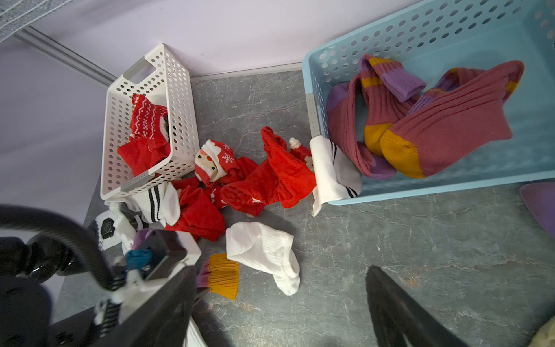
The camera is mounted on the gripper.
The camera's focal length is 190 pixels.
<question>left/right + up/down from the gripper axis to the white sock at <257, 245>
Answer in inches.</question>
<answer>1.3 to the left, 5.5 down</answer>
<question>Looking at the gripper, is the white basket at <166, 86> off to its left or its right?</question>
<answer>left</answer>
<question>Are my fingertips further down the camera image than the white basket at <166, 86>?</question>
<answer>yes</answer>
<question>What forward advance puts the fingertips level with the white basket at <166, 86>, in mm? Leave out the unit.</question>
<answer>367</answer>
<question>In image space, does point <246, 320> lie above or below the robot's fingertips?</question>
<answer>below</answer>
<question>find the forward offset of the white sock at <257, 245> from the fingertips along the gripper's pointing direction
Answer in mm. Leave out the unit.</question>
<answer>153</answer>
